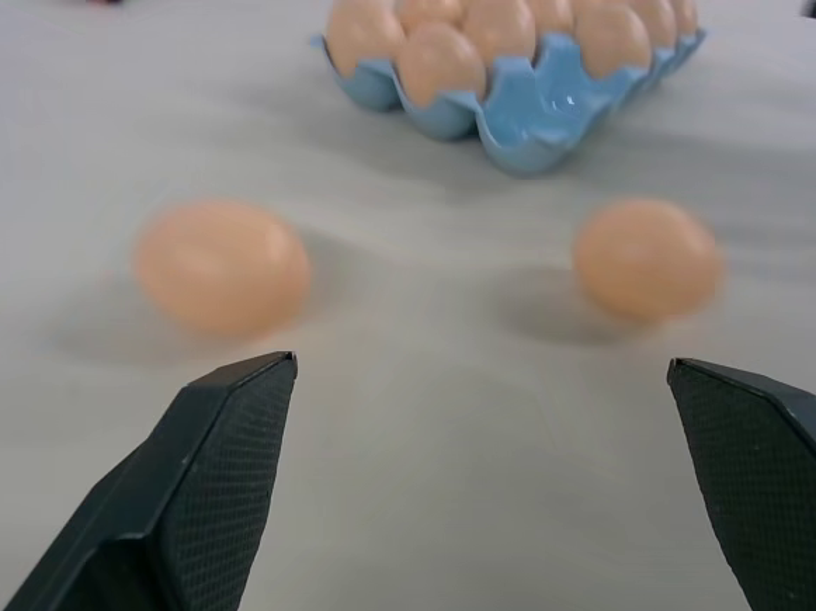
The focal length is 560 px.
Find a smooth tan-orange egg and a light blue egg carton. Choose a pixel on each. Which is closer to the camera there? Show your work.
Smooth tan-orange egg: at (222, 266), depth ≈ 14.3 cm
Light blue egg carton: at (540, 108), depth ≈ 24.9 cm
Comparison: 14.3 < 24.9
Closer: smooth tan-orange egg
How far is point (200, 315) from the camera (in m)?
0.147
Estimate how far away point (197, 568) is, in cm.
6.3
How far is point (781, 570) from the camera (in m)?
0.069
